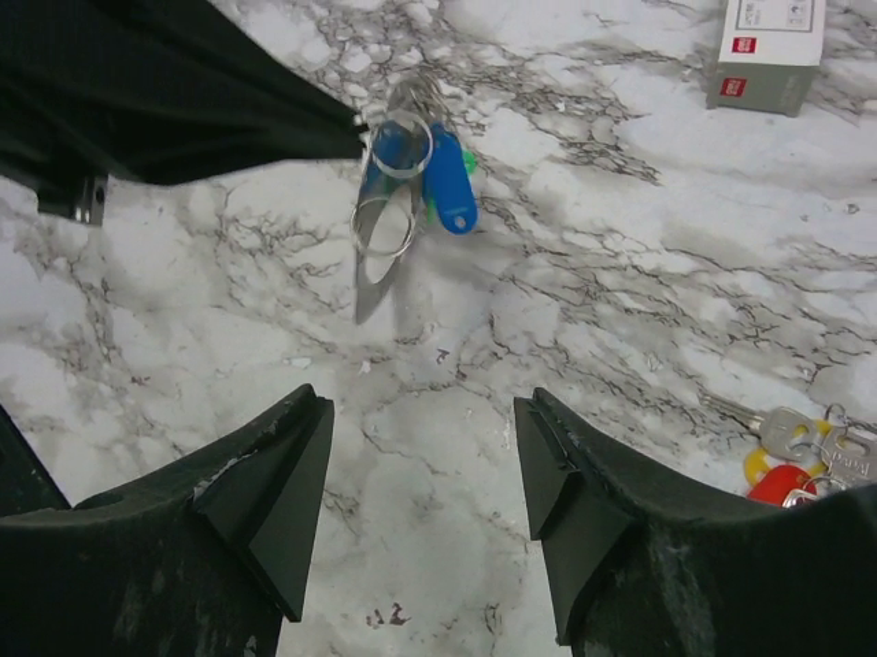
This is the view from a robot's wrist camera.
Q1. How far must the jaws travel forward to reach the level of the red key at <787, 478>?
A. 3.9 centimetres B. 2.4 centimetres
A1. B

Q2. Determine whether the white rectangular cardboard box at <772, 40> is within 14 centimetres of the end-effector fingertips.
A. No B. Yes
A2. A

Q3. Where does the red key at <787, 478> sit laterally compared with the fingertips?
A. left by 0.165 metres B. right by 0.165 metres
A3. B

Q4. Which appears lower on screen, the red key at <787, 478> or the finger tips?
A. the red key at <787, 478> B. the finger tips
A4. A

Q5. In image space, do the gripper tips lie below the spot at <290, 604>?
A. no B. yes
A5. A

